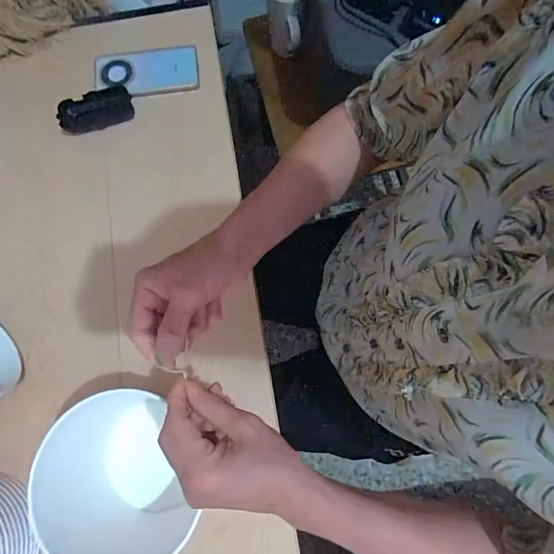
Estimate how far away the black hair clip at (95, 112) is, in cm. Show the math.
Edges: (58, 122), (131, 99)
Physical span across the view ~ 12.0 cm
Span in the image = sqrt((131 - 58)**2 + (122 - 99)**2) = 77 px
Focal length ~ 380 px
Distance = focal length * physical span / span in the image = 380 * 12.0 / 77 = 59.2 cm
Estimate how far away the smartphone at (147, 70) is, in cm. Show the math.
Edges: (95, 79), (198, 66)
Physical span across the view ~ 16.8 cm
Span in the image = sqrt((198 - 95)**2 + (79 - 66)**2) = 104 px
Distance = focal length * physical span / span in the image = 380 * 16.8 / 104 = 61.4 cm
